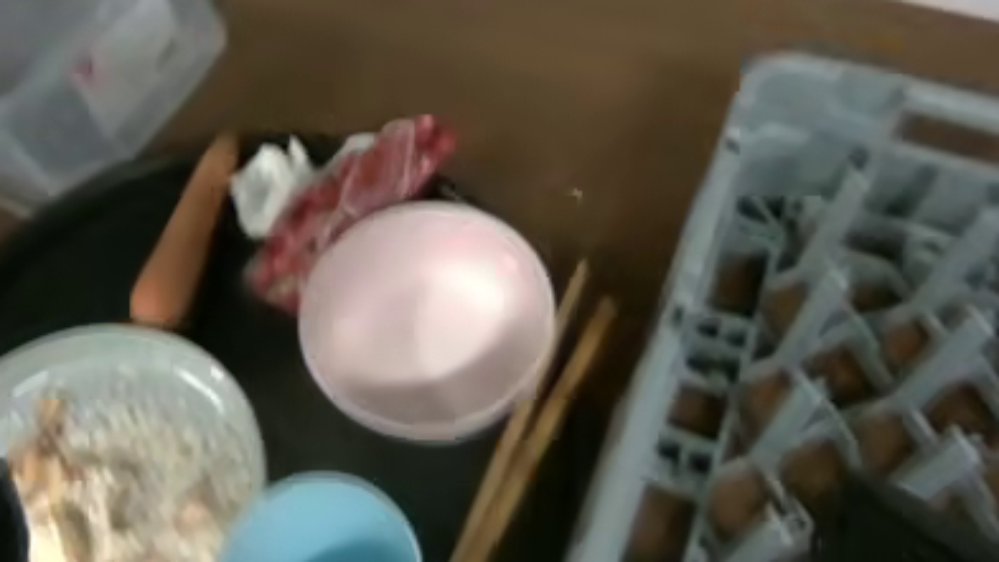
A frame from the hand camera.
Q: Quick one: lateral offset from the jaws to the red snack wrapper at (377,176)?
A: Left 1.9 cm.
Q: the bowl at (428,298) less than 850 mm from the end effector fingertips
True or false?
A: True.
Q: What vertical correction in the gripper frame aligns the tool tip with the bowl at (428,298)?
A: Down 15.9 cm.
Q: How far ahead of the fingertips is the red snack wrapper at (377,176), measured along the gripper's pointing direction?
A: 34.6 cm.
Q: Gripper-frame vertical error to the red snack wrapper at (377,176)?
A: Down 10.4 cm.
